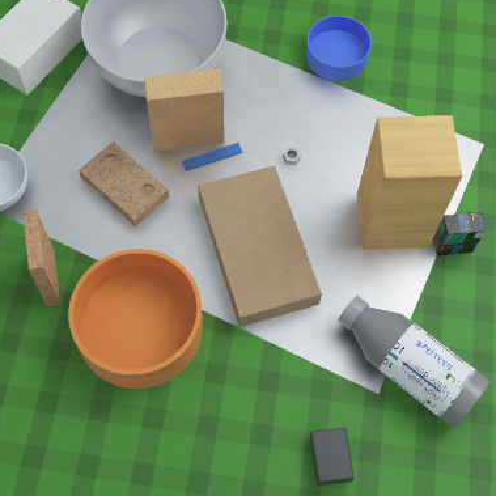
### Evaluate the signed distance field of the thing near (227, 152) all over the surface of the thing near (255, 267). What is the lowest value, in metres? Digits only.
0.03

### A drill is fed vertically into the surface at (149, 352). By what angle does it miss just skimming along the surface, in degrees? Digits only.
90

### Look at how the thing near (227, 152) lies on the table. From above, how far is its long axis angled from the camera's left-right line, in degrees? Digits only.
22

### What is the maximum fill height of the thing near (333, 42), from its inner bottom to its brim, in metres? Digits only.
0.02

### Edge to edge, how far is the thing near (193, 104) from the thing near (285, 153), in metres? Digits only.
0.06

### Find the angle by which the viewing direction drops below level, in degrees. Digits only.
66

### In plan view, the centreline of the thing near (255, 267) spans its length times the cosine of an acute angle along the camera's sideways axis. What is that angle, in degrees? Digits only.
73

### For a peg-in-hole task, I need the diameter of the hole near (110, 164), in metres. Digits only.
0.02

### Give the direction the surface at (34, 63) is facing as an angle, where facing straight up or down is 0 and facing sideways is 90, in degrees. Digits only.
89

